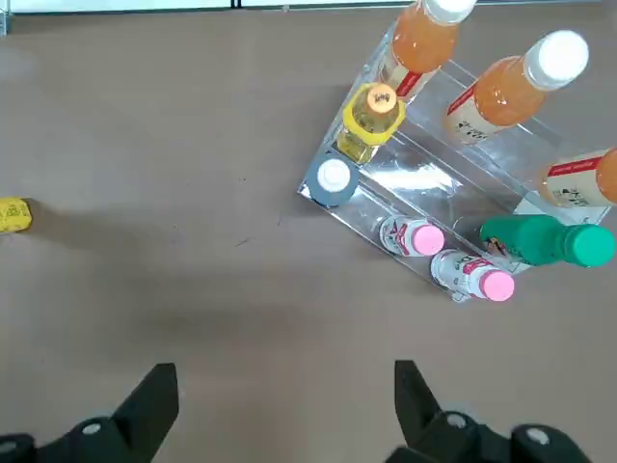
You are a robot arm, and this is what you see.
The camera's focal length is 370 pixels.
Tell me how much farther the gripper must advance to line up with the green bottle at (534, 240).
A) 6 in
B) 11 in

B) 11 in

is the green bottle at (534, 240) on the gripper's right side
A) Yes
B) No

A) Yes

